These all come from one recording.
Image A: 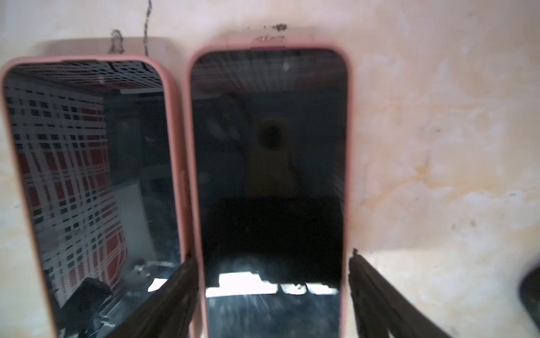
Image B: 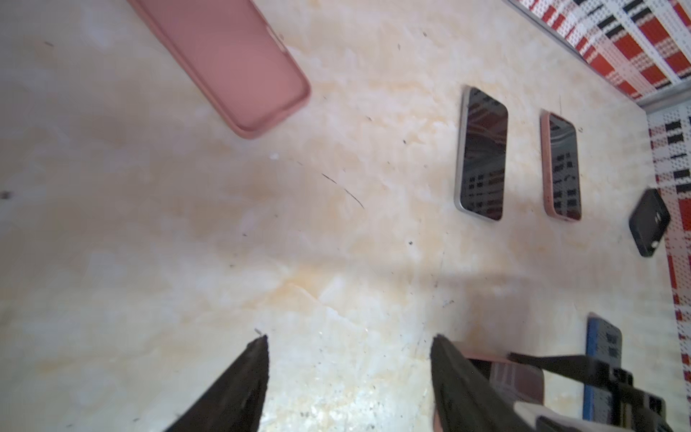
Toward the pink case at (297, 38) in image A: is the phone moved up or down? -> up
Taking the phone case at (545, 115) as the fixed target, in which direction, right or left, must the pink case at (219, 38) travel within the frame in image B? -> right
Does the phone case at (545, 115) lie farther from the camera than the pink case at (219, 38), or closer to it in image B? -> farther
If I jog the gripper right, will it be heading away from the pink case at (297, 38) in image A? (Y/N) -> N
